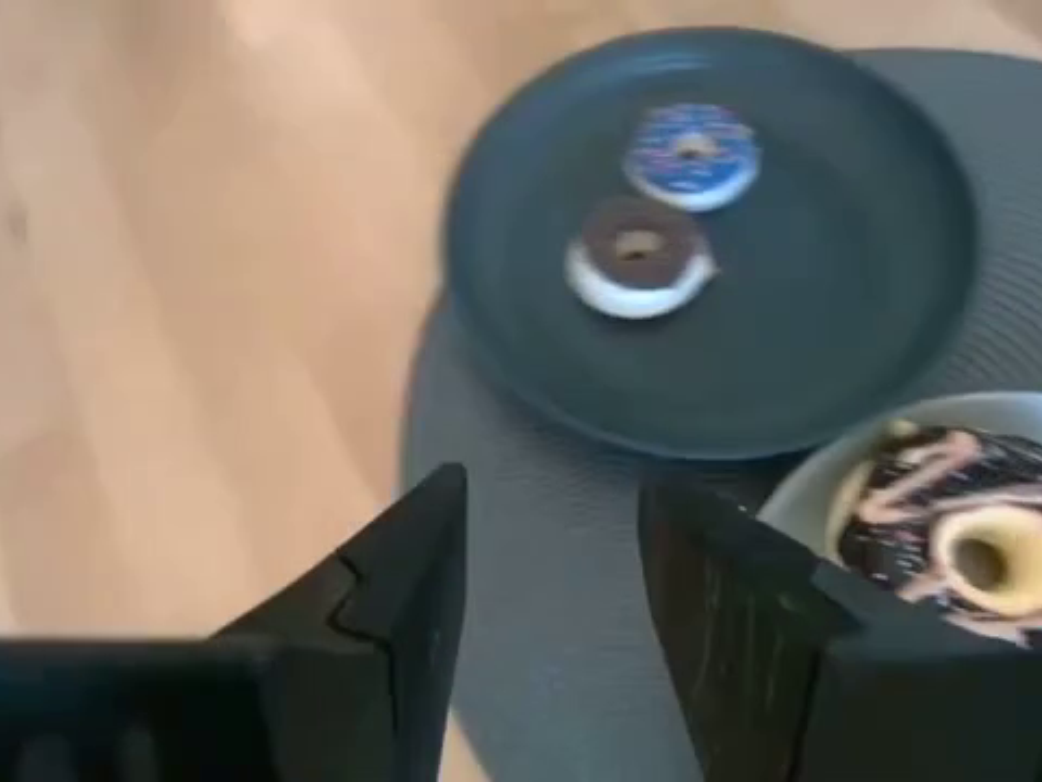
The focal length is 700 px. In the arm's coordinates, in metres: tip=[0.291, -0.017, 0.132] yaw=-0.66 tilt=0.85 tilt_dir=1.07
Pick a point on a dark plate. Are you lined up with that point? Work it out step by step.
Dark plate: at (739, 379)
Where the gripper would land, going straight down: (599, 642)
Gap right in the image ≈ 0.056 m
Gap up in the image ≈ 0.088 m
Image right, in the arm's axes = (cos(yaw), sin(yaw)) = (cos(-0.66), sin(-0.66)) = (0.790, -0.613)
Image up, in the arm's axes = (-sin(yaw), cos(yaw)) = (0.613, 0.790)
Move = gap right × image right + gap up × image up = 0.056 × (0.790, -0.613) + 0.088 × (0.613, 0.790) = (0.098, 0.035) m
Goal = tip + move = (0.291, -0.017) + (0.098, 0.035) = (0.389, 0.018) m
Length of the move = √(0.098² + 0.035²) = 0.104 m
Lined up (within 0.02 m)? 0.104 ≥ 0.02, so no
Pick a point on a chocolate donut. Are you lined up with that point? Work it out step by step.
Chocolate donut: at (980, 528)
Where the gripper would land, going straight down: (599, 642)
Gap right in the image ≈ 0.114 m
Gap up in the image ≈ 0.025 m
Image right, in the arm's axes = (cos(yaw), sin(yaw)) = (cos(-0.66), sin(-0.66)) = (0.790, -0.613)
Image up, in the arm's axes = (-sin(yaw), cos(yaw)) = (0.613, 0.790)
Move = gap right × image right + gap up × image up = 0.114 × (0.790, -0.613) + 0.025 × (0.613, 0.790) = (0.105, -0.050) m
Goal = tip + move = (0.291, -0.017) + (0.105, -0.050) = (0.396, -0.067) m
Length of the move = √(0.105² + (-0.050)²) = 0.116 m
Lined up (within 0.02 m)? 0.116 ≥ 0.02, so no
